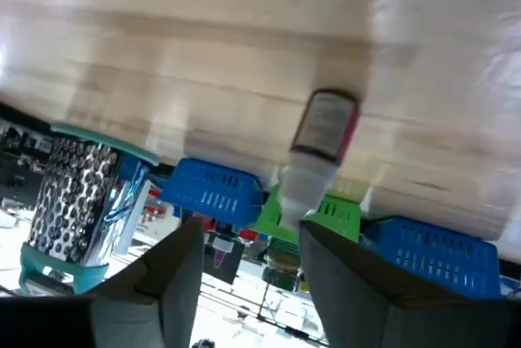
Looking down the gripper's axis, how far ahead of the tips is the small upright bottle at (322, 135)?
Estimated 0.9 centimeters.
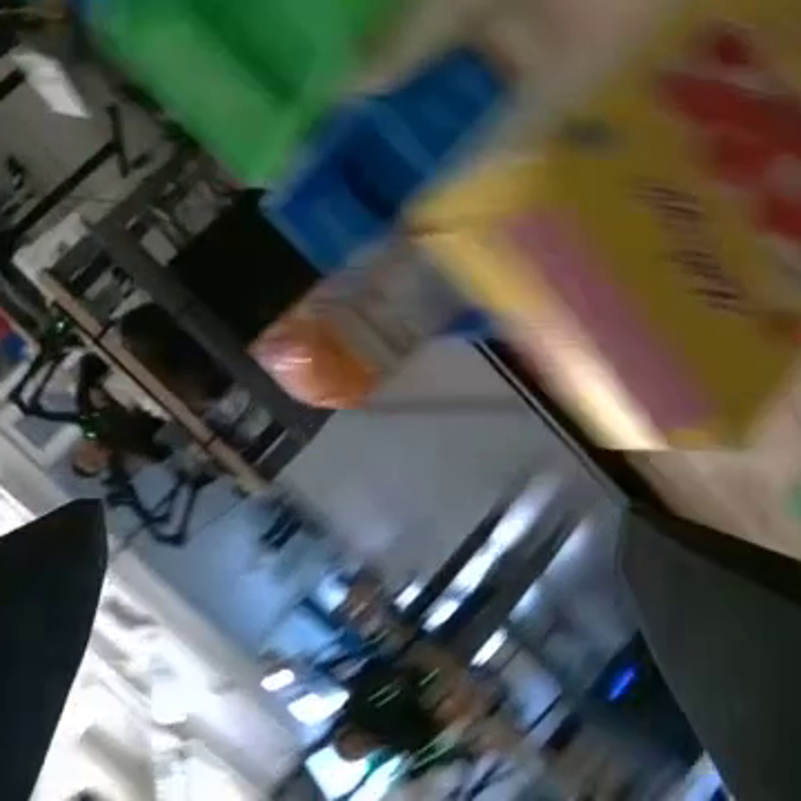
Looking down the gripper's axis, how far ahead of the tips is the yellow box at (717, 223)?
Estimated 4.3 centimeters.
